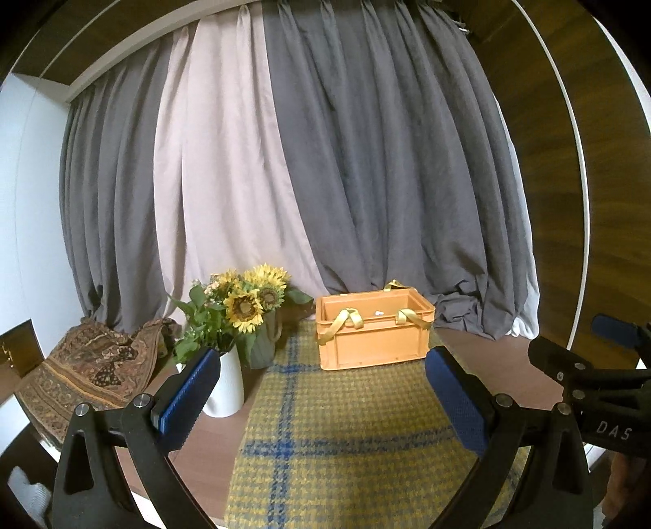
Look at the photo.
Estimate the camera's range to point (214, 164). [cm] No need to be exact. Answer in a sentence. In this image, the depth of point (214, 164) is roughly 64 cm.
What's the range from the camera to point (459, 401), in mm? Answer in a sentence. Point (459, 401) has a depth from the camera of 72 mm.
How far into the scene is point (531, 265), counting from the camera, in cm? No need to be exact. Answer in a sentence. Point (531, 265) is at a depth of 56 cm.
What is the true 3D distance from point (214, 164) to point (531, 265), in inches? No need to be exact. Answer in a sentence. The distance of point (214, 164) from point (531, 265) is about 39 in.
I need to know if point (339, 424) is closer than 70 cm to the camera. yes
